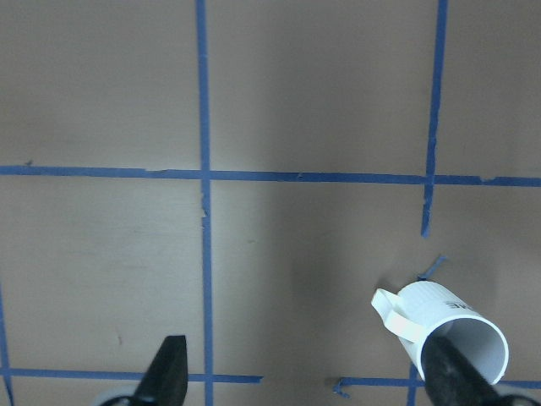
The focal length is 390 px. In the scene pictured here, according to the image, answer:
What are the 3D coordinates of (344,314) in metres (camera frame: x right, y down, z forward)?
(0.080, 0.128, 0.448)

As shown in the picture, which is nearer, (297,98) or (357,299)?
(297,98)

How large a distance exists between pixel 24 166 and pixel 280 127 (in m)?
0.280

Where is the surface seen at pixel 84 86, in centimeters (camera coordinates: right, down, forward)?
(-19.8, -12.1, 40.8)

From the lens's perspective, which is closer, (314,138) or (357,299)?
(314,138)

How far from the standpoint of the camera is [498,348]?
357mm

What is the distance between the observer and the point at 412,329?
1.174 ft

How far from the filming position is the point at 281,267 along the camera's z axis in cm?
43.9

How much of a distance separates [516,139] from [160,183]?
0.385m

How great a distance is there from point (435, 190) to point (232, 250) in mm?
233

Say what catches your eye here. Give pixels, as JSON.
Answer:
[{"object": "cup", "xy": [443, 325]}]

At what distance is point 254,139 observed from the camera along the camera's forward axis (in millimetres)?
416

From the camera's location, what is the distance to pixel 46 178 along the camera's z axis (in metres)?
0.423

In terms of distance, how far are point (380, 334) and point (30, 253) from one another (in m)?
0.409

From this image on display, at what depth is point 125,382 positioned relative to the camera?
0.462 metres

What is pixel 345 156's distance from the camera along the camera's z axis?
0.419 meters

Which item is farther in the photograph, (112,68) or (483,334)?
(112,68)

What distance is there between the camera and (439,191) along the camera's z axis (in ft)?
1.395
